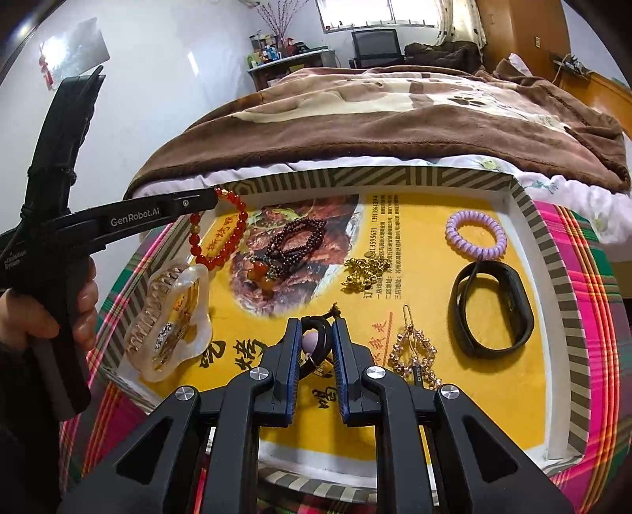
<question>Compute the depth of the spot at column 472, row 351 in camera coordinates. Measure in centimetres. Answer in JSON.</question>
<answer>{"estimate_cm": 10.8}</answer>
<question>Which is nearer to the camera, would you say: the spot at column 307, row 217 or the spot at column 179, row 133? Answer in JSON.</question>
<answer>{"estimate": "spot at column 307, row 217"}</answer>
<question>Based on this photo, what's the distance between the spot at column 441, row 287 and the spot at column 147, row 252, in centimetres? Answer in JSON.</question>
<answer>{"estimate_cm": 33.9}</answer>
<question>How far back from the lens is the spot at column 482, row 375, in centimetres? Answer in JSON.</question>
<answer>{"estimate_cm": 10.4}</answer>
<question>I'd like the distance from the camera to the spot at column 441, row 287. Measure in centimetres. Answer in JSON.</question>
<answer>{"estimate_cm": 14.6}</answer>
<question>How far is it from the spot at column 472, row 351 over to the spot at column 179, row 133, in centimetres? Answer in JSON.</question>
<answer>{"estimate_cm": 172.9}</answer>
